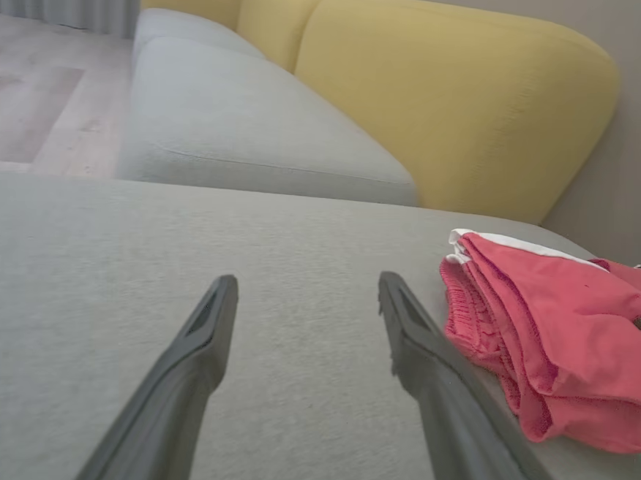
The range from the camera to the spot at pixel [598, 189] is 79 centimetres.
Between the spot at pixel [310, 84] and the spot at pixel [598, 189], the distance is 99 centimetres.
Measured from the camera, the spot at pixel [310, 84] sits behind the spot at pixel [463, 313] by 110 centimetres.
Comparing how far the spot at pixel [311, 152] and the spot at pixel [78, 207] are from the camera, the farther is the spot at pixel [311, 152].
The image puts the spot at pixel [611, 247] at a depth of 76 centimetres.
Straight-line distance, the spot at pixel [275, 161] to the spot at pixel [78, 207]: 36 centimetres.
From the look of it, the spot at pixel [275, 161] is 60 centimetres from the camera.
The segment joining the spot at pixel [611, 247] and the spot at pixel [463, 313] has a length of 71 centimetres.
